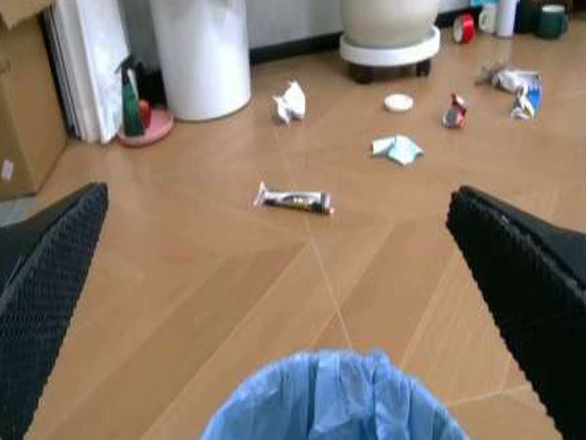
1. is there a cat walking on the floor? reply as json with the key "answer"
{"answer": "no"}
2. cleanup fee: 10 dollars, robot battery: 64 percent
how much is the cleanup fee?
the cleanup fee is 10 dollars.
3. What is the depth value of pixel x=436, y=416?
It's about 37.7 cm away.
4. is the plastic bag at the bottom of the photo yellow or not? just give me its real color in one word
blue
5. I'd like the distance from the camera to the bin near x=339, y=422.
Roughly 41.1 cm from the viewpoint.
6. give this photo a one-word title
litter
